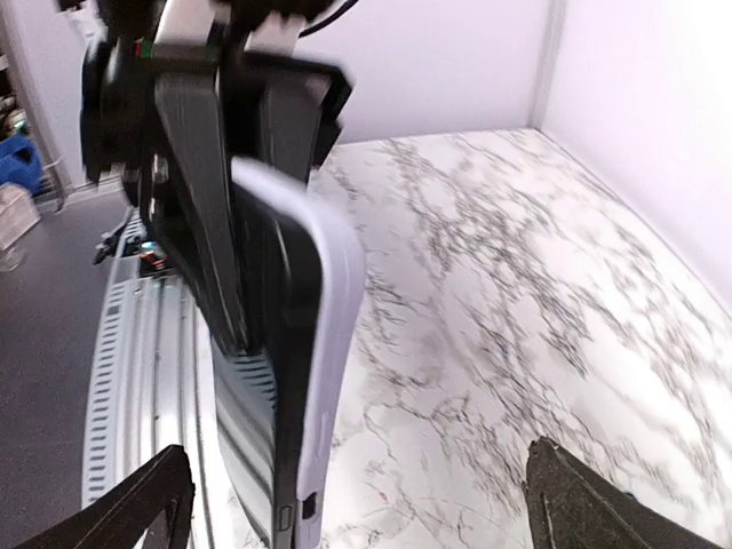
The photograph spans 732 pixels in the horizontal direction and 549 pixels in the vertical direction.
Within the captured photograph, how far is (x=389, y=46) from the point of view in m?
0.65

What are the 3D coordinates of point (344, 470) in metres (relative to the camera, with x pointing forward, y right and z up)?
(0.303, -0.010, -0.167)

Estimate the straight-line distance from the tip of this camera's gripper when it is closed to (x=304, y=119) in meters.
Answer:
0.10

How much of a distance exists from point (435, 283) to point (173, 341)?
30.5 cm

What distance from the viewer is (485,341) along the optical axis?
397 millimetres

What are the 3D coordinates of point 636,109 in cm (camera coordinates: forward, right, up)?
(54.1, 50.1, 29.0)

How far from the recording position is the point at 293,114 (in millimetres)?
106

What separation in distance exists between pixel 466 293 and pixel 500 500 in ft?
0.77

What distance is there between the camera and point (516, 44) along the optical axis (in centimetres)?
69.8

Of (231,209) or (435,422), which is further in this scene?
(435,422)

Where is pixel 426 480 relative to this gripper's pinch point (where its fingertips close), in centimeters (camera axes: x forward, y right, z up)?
(20.2, 5.7, -12.3)

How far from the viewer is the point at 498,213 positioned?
0.56 meters

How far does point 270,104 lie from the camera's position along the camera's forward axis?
0.10m

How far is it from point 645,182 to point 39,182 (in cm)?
119.6

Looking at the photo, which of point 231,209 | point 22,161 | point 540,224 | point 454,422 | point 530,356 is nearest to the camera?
point 231,209

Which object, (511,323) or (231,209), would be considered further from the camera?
(511,323)

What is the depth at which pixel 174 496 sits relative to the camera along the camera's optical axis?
81mm

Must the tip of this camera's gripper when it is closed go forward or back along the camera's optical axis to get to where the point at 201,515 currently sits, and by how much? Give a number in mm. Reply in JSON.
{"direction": "forward", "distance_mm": 175}

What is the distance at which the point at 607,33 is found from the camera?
545 mm

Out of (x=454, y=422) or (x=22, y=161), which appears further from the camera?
(x=22, y=161)

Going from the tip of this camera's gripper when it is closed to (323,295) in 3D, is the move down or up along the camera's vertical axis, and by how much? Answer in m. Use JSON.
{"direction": "up", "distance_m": 0.048}

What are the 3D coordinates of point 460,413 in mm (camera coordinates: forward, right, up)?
(340, 96, -130)

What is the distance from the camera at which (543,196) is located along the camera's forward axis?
1.952ft

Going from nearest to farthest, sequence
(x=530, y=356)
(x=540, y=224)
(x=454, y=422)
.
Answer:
(x=454, y=422)
(x=530, y=356)
(x=540, y=224)

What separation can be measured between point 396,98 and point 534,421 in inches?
24.55

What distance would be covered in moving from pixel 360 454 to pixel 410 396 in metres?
0.07

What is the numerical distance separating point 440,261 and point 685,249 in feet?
1.46
